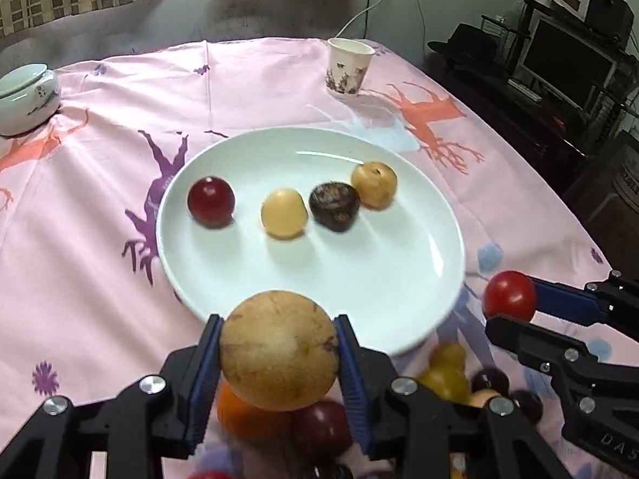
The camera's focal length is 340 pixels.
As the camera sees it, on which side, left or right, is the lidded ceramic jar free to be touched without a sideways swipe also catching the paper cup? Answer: left
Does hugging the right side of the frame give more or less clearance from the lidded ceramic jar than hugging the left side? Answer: more
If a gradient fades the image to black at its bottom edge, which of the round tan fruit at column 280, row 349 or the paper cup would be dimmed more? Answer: the round tan fruit
